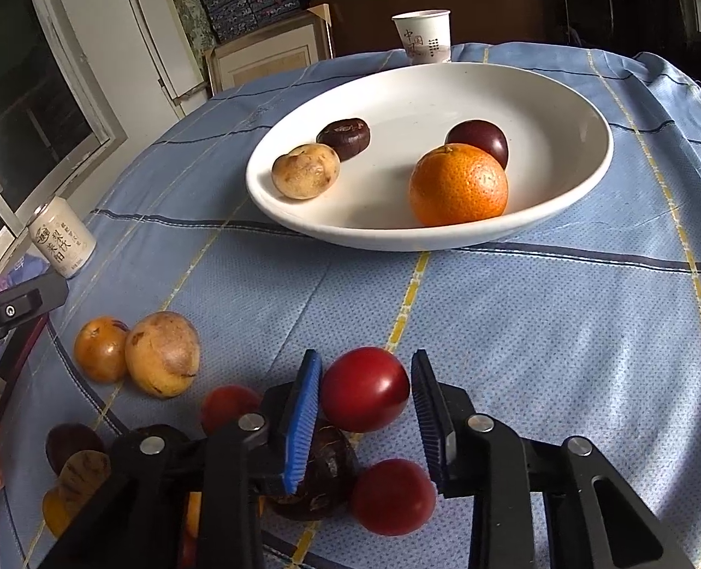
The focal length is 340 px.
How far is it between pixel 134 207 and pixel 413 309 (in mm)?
373

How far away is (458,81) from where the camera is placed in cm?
27.0

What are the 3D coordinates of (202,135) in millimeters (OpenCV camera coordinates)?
(-227, -224, 440)

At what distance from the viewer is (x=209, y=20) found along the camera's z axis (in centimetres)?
117.8

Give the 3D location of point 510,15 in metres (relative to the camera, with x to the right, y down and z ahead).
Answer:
(0.519, -0.897, 0.753)

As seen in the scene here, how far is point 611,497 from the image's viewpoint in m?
0.045

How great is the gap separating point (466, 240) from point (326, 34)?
4.183 feet

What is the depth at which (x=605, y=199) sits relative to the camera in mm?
160

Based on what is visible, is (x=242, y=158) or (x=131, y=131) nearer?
(x=242, y=158)

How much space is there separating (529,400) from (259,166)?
21.8 cm

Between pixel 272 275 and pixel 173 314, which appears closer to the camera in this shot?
pixel 173 314

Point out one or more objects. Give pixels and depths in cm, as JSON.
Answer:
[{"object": "wide white ceramic plate", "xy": [573, 187], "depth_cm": 13.3}, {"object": "glossy round red fruit", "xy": [365, 388], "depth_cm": 10.7}]

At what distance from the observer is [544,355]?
0.121 metres

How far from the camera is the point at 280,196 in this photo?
0.208m

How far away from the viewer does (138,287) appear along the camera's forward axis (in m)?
0.235

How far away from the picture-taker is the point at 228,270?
210 millimetres

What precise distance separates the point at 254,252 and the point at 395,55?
1.409 feet

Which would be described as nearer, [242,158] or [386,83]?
[386,83]
